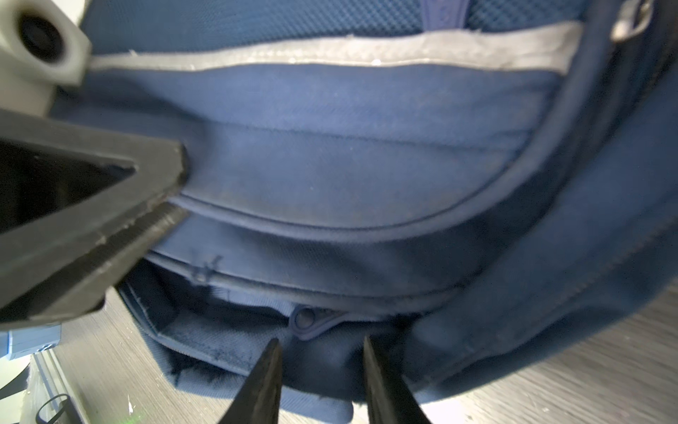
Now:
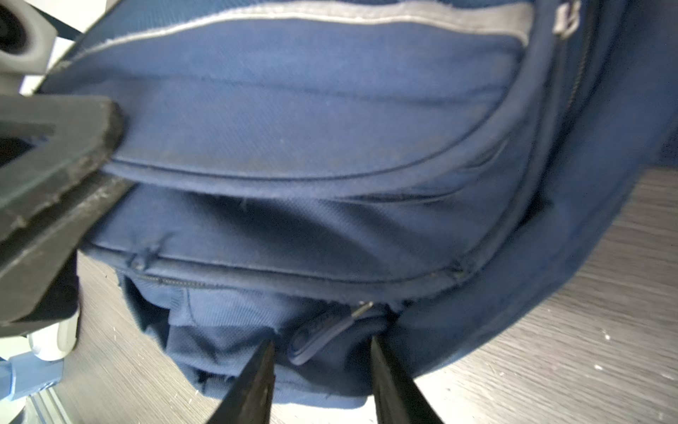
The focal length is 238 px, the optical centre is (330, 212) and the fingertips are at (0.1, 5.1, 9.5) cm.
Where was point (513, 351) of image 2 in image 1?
[566, 384]
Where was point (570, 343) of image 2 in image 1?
[655, 385]
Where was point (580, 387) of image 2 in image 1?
out of view
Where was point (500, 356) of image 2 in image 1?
[545, 387]
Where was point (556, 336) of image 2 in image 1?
[634, 373]
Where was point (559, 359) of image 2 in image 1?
[635, 404]
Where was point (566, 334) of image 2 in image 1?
[648, 371]
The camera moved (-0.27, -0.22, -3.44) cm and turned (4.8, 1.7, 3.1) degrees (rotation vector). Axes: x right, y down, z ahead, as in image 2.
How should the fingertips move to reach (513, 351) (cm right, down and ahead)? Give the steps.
Match in image 1: (566, 384)
Lens distortion: small
Without the rotation = (566, 384) rotated by (-4.8, -1.7, -3.1) degrees = (576, 397)
Disparity in x = 576 - 513 = 63 px
Pixels from centre = 576 - 330 = 246 px
Depth = (focal length × move right - pixels from centre × move ahead) / disparity = (238 × (-0.27) - 246 × (-3.44)) / 63 = (-64.26 - (-846.24)) / 63 = 781.98 / 63 = 12.4 cm
Right of the camera ≈ 9.6 cm
Down from the camera ≈ 6.8 cm
Offset = (right, down, depth) - fingertips = (9.6, 6.8, 12.4) - (0.1, 5.1, 9.5) = (9.5, 1.7, 2.9) cm
Between the fingers? no
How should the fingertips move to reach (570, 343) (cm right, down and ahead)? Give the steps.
Match in image 1: (655, 385)
Lens distortion: small
Without the rotation = (655, 385) rotated by (-4.8, -1.7, -3.1) degrees = (664, 391)
Disparity in x = 664 - 570 = 94 px
Pixels from centre = 664 - 330 = 334 px
Depth = (focal length × move right - pixels from centre × move ahead) / disparity = (238 × (-0.27) - 334 × (-3.44)) / 94 = (-64.26 - (-1148.96)) / 94 = 1084.7 / 94 = 11.5 cm
Right of the camera ≈ 11.7 cm
Down from the camera ≈ 5.9 cm
Offset = (right, down, depth) - fingertips = (11.7, 5.9, 11.5) - (0.1, 5.1, 9.5) = (11.6, 0.8, 2.0) cm
Between the fingers? no
